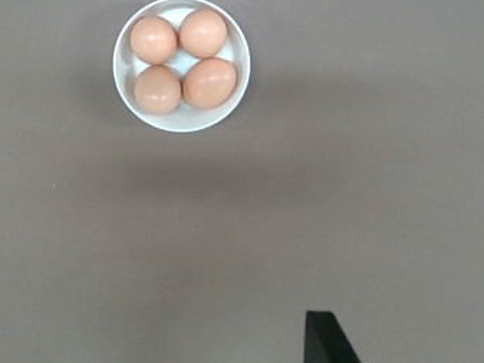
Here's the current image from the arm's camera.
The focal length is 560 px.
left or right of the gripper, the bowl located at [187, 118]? right
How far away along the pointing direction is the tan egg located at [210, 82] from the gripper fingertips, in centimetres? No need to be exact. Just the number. 33
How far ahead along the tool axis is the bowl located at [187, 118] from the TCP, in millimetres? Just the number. 346
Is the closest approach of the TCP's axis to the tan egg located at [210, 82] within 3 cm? No.
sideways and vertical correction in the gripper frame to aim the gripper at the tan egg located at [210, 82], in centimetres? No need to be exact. 4 right / 5 up
